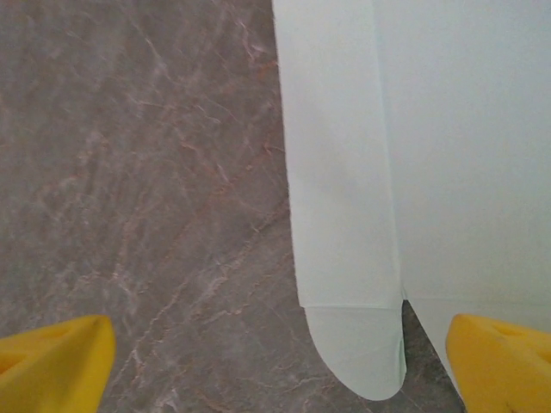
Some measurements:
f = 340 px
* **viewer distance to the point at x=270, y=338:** 0.144 m.
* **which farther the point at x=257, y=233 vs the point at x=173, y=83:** The point at x=173, y=83.
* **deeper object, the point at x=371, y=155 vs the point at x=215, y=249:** The point at x=215, y=249.
